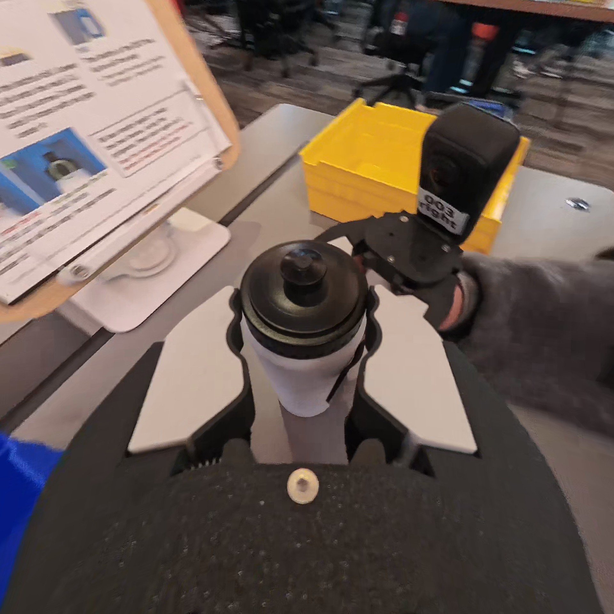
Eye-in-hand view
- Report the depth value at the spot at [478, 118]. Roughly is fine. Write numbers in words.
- Thirteen centimetres.
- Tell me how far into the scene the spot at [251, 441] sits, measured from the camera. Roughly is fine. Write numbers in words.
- Twenty-eight centimetres.
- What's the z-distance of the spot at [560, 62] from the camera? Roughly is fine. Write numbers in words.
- Two hundred forty-two centimetres.
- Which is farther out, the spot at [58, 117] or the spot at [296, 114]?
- The spot at [296, 114].
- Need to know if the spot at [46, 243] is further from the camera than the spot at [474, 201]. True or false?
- True.
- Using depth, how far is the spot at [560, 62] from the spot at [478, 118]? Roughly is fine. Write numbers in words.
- Three hundred ninety-three centimetres.
